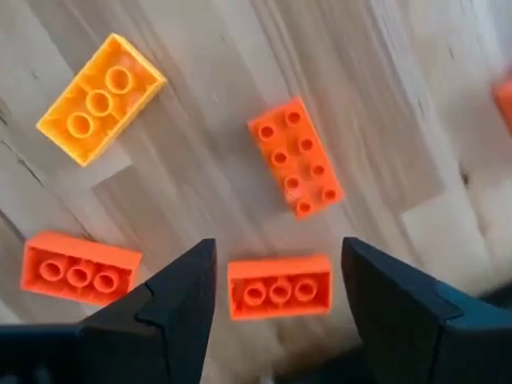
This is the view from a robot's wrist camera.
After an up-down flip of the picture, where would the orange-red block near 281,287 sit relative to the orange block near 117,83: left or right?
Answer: right
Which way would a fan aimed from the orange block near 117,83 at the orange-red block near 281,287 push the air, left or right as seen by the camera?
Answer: right
